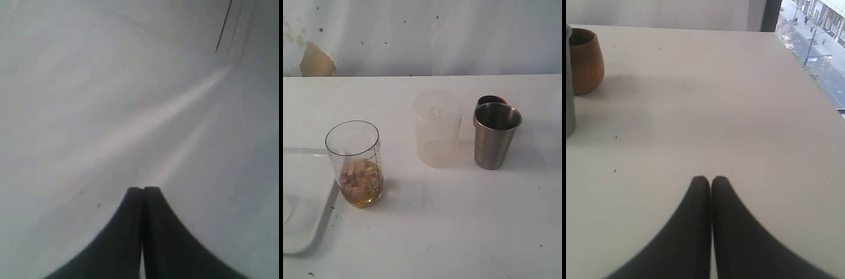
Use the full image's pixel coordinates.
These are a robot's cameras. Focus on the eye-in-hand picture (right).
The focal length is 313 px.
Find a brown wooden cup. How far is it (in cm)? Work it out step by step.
Position in the image: (586, 60)
Endpoints: (584, 29), (590, 91)
Span in pixels = sqrt((590 - 584)^2 + (91 - 29)^2) = 62 px
Physical span: about 9.3 cm
Depth = focal length * physical span / span in pixels = 313 * 9.3 / 62 = 47.0 cm
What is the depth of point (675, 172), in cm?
37.4
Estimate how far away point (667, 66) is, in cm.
60.8
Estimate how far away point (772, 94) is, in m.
0.559
